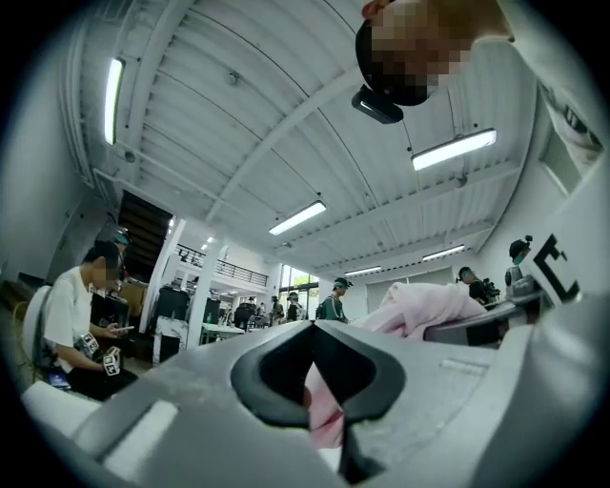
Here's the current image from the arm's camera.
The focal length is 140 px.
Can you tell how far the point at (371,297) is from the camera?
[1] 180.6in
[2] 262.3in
[1]

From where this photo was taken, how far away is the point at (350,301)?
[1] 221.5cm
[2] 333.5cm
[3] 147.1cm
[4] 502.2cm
[4]

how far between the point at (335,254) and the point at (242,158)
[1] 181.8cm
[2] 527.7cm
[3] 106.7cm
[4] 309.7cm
[4]

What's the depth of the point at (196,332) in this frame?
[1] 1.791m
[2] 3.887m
[1]

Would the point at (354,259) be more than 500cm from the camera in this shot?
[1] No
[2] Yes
[1]

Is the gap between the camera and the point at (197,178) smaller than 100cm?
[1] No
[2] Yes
[1]

